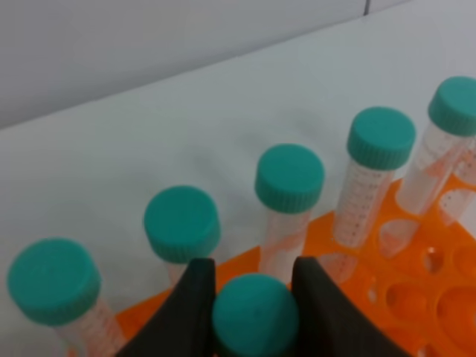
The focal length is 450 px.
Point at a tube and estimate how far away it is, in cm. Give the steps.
Pixel: (254, 316)
Edges: (212, 314), (297, 314)
Apparent size = 297 − 212 = 85 px
Actual size ≈ 1.9 cm
Distance = focal length × actual size ÷ apparent size = 450 × 1.9 ÷ 85 = 10.1 cm
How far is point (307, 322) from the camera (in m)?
0.096
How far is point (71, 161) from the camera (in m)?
0.312
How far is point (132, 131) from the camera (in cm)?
32.9
